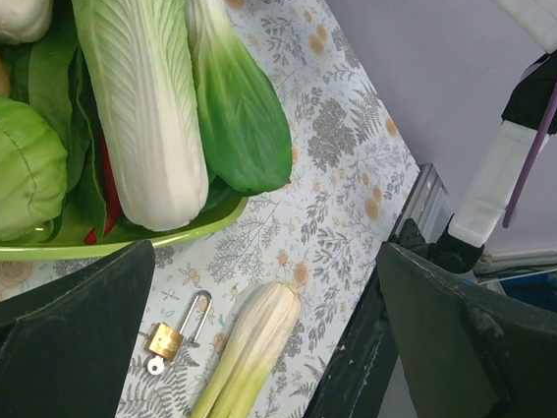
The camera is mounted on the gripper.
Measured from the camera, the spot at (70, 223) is 31.3 cm away.
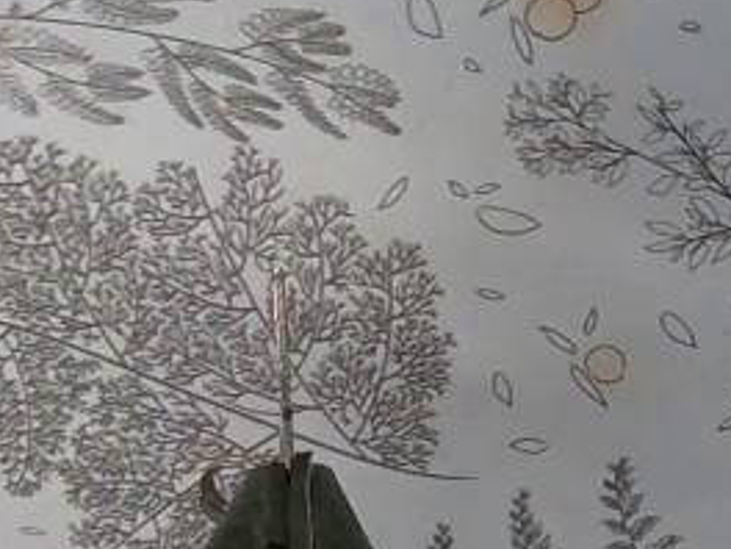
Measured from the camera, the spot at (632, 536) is 20.8 cm away.
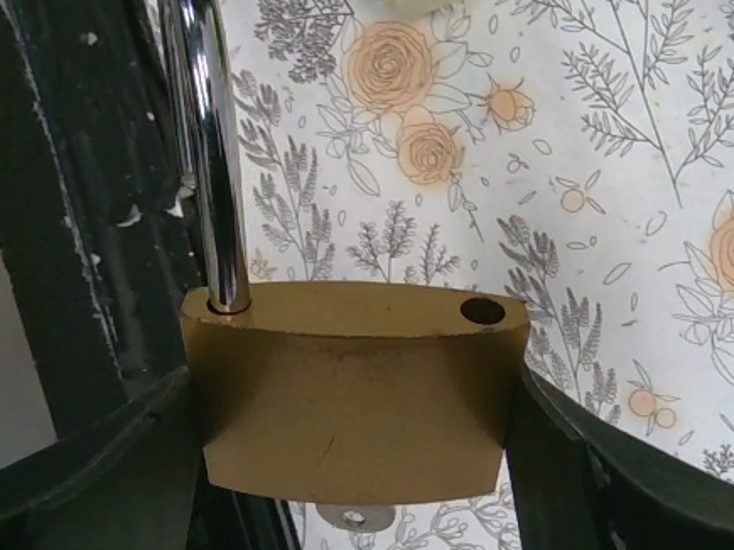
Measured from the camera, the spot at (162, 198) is 33.6 cm away.
